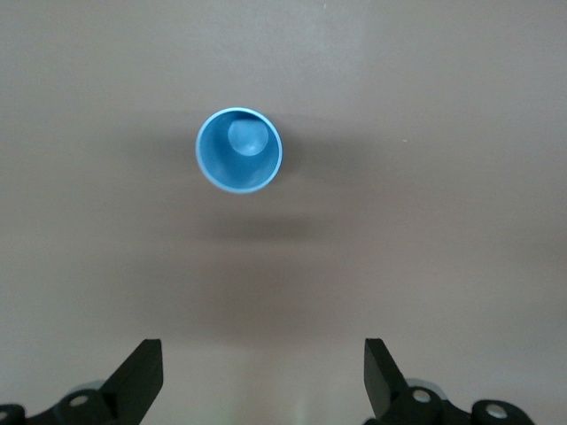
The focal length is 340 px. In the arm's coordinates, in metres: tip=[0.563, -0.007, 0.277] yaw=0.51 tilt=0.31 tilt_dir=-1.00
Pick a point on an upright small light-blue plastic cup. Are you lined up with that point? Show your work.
Upright small light-blue plastic cup: at (237, 149)
Where the gripper would land: (272, 177)
Offset right in the image ~ -0.040 m
Offset up in the image ~ 0.036 m
Image right, in the arm's axes = (cos(yaw), sin(yaw)) = (cos(0.51), sin(0.51)) = (0.873, 0.488)
Image up, in the arm's axes = (-sin(yaw), cos(yaw)) = (-0.488, 0.873)
Move = offset right * image right + offset up * image up = -0.040 * (0.873, 0.488) + 0.036 * (-0.488, 0.873) = (-0.052, 0.012) m
Target = tip + move = (0.563, -0.007) + (-0.052, 0.012) = (0.511, 0.005) m
Length of the move = sqrt((-0.052)**2 + 0.012**2) = 0.053 m
Lined up (within 0.02 m)? 0.053 >= 0.02, so no
